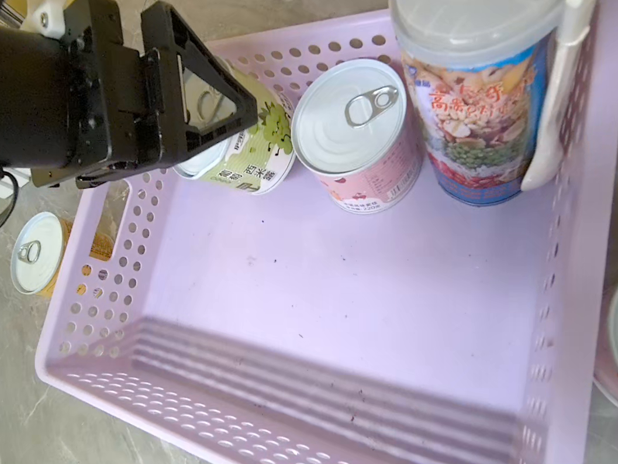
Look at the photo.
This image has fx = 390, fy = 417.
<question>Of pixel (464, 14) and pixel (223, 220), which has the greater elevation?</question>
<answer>Pixel (464, 14) is higher.</answer>
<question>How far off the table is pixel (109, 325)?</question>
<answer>Its height is 3.0 cm.</answer>
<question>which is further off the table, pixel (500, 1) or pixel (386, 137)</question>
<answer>It's pixel (500, 1).</answer>
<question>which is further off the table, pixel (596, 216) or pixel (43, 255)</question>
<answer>Pixel (596, 216) is higher.</answer>
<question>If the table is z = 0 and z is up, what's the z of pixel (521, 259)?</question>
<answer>It's 0.0 cm up.</answer>
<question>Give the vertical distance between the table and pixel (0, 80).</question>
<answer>Its height is 20.7 cm.</answer>
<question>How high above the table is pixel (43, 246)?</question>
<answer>Its height is 5.9 cm.</answer>
